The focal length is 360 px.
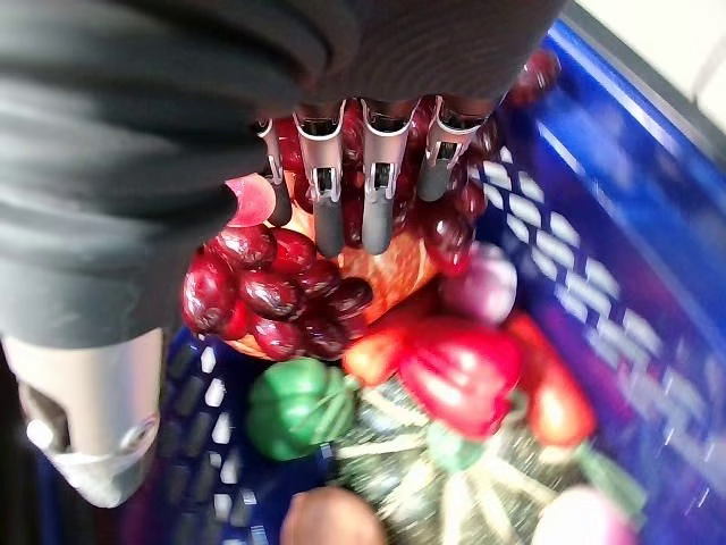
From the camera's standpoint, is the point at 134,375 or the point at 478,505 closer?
the point at 134,375

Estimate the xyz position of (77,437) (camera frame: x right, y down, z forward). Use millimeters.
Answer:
(-46, 26, 63)

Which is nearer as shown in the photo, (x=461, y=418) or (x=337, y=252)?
(x=337, y=252)

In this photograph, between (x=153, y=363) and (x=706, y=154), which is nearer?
(x=153, y=363)

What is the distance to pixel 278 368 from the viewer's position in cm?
27.3

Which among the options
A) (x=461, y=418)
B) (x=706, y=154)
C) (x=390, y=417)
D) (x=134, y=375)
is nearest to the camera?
(x=134, y=375)

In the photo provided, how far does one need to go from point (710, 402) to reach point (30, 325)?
240mm

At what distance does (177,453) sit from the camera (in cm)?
21.4

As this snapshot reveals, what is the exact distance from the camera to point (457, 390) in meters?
0.23

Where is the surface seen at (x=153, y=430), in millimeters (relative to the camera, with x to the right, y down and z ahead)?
(-39, 30, 75)

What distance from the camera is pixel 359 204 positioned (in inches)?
5.99

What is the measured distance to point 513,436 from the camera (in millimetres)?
266

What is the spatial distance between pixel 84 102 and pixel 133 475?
0.240 feet

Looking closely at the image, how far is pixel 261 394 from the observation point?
0.27 m

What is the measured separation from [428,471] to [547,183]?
217 mm

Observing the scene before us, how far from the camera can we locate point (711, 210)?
0.410 ft

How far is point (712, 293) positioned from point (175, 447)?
27.1 centimetres

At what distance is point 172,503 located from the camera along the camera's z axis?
197 mm

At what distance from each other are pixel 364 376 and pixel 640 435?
17.1cm

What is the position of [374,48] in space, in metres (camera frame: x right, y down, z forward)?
(0.006, -0.045, 0.068)

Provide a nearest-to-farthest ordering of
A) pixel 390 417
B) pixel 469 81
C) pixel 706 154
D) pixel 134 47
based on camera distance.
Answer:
pixel 134 47, pixel 469 81, pixel 706 154, pixel 390 417

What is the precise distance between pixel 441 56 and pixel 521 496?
29.1 centimetres

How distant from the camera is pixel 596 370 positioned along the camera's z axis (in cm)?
23.0
